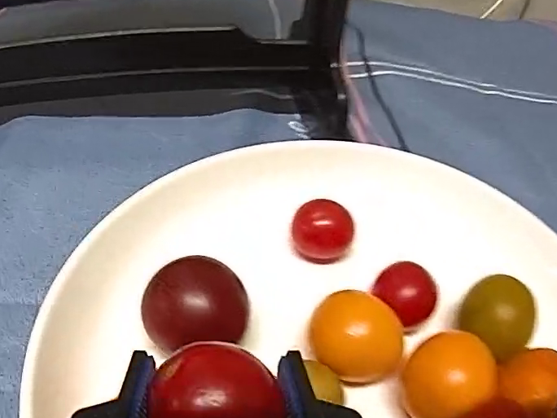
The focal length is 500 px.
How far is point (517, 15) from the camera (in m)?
0.904
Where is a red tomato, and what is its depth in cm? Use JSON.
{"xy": [323, 224], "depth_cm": 22.5}
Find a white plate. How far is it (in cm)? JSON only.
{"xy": [228, 205], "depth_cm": 24.3}
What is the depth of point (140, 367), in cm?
11.1
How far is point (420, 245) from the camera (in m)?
0.241
